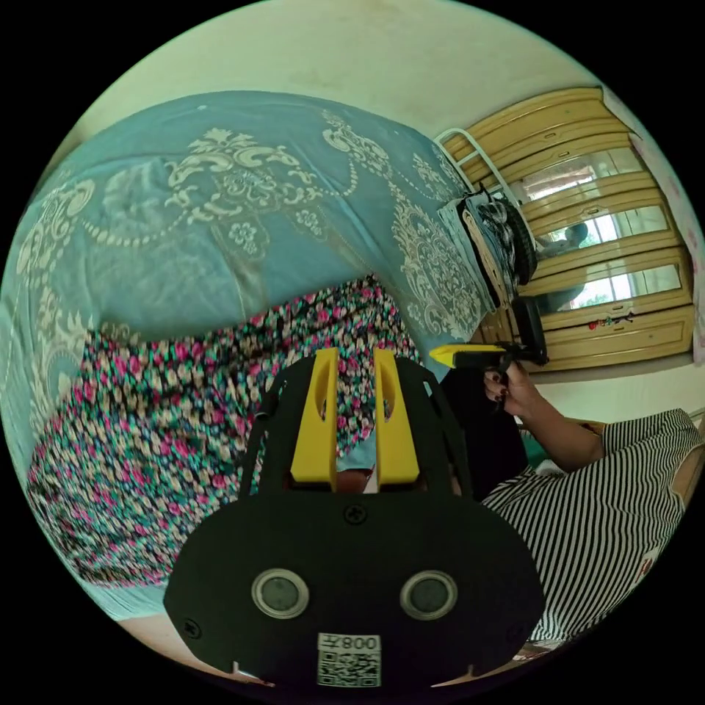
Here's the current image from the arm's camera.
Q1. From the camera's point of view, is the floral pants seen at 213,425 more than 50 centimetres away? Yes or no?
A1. no

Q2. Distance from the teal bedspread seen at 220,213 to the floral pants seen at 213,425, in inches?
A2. 12.4 inches

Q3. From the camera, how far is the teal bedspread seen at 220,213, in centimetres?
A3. 23.4 centimetres

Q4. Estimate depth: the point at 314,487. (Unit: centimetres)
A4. 6.2 centimetres

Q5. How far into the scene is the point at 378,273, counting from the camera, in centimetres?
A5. 39.4 centimetres

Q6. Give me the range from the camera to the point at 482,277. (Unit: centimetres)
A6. 64.1 centimetres

